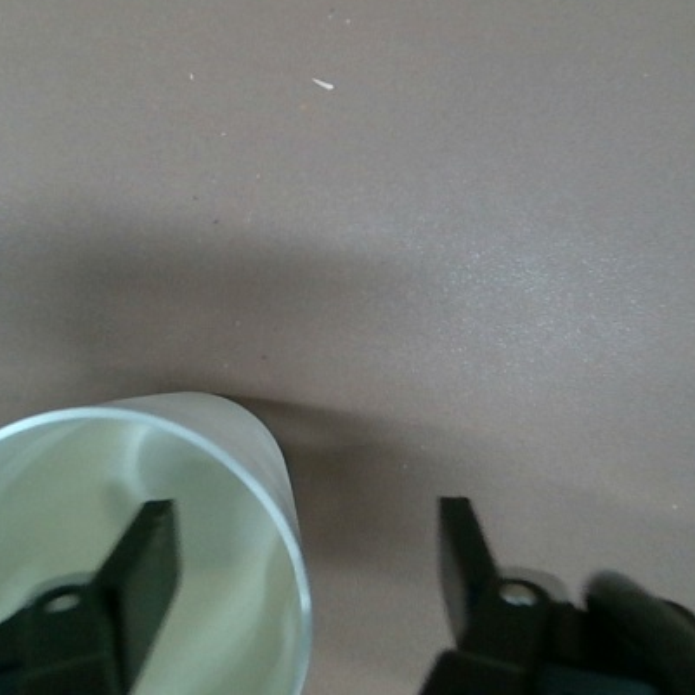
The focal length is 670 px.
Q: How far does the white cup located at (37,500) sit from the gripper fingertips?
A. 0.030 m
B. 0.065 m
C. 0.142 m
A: B.
